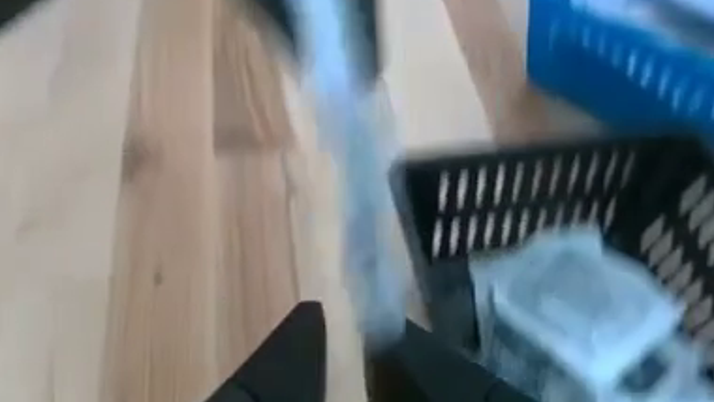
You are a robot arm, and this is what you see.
lateral offset of the black basket at (651, 188) from the gripper fingers, in mm? Digits only. Positive means right.

122

